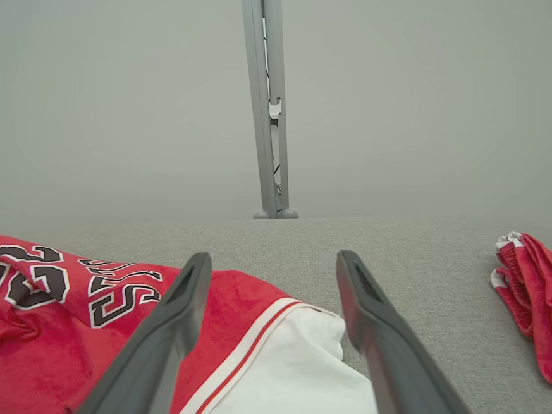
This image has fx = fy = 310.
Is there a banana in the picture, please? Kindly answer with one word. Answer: No
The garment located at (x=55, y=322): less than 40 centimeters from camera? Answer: yes
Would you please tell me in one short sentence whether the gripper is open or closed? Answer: The gripper is open.
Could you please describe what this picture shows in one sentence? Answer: A gripper's two dark fingers reach over a grey surface where a red and white fabric item with black and white lettering lies, with another red fabric item at the right and a grey metal post behind.
